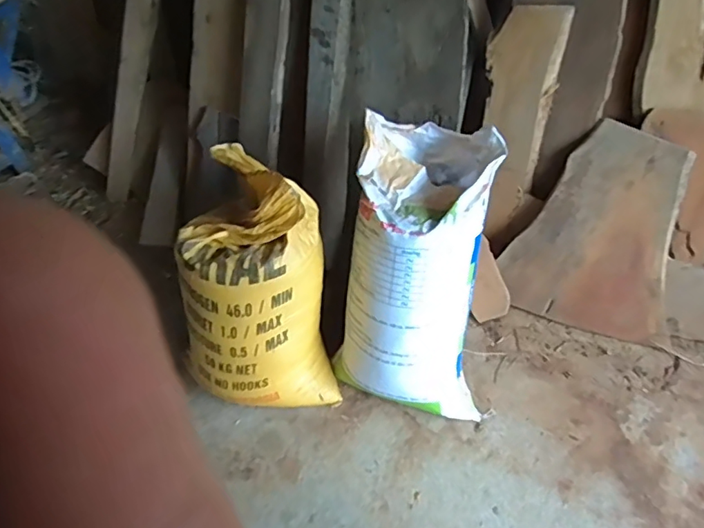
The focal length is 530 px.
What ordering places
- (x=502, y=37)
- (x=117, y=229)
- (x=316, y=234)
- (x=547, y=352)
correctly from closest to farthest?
(x=316, y=234) → (x=502, y=37) → (x=547, y=352) → (x=117, y=229)

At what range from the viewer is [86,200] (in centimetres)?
232.8

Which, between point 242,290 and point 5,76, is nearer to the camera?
point 242,290

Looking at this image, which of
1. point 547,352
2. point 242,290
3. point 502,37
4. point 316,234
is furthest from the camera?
point 547,352

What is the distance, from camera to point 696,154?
1497 millimetres

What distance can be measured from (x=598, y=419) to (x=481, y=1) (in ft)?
4.18

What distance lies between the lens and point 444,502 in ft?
4.59

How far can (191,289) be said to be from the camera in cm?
128.7

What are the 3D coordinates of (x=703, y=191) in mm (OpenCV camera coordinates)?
(1040, -214, 1558)

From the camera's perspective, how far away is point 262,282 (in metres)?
1.24

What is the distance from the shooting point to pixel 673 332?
1.66 meters

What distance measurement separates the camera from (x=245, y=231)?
1.28m

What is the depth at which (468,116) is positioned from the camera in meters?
1.66

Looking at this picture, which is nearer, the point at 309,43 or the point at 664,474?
the point at 664,474

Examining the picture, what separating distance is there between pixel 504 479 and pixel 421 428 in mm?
263

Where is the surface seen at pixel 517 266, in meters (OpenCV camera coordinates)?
(0.546, 0.008, 1.744)

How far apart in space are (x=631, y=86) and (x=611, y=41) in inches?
5.83

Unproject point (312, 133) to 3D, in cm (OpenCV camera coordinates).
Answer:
(-13.0, -42.9, 173.5)

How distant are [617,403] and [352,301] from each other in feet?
2.79

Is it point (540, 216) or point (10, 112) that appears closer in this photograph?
point (540, 216)

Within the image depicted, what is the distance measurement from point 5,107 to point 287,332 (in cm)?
180.0

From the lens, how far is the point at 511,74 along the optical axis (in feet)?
5.17

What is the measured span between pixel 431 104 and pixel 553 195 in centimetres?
49.3
